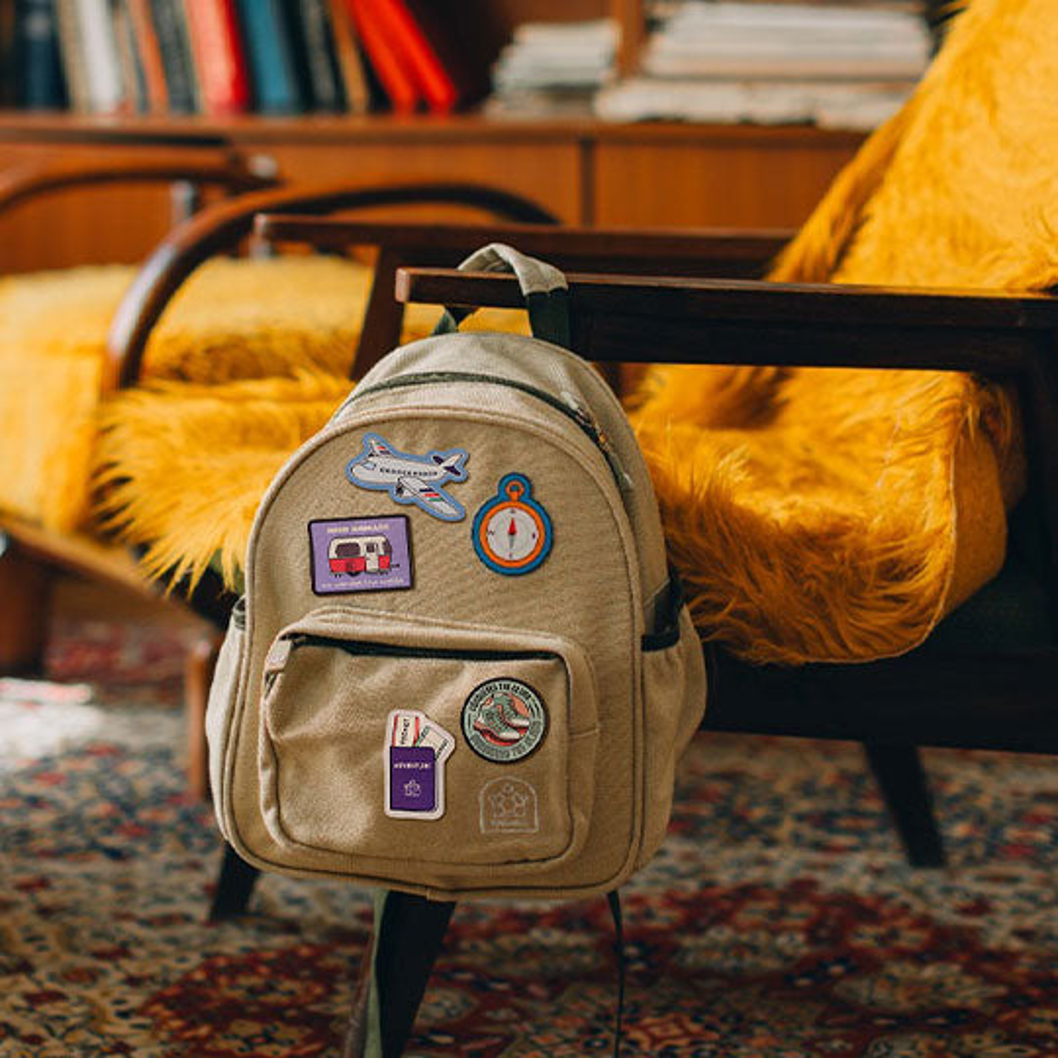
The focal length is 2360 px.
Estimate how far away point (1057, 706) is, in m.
1.47
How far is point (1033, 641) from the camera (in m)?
1.48
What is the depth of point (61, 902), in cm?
180.6
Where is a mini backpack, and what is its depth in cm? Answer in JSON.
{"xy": [461, 633], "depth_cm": 134.7}
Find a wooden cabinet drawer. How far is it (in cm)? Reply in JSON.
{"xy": [439, 163], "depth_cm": 264.9}
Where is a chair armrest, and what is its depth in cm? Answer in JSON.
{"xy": [522, 238], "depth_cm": 180.9}
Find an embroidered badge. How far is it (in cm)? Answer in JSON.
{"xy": [410, 477], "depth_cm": 135.8}
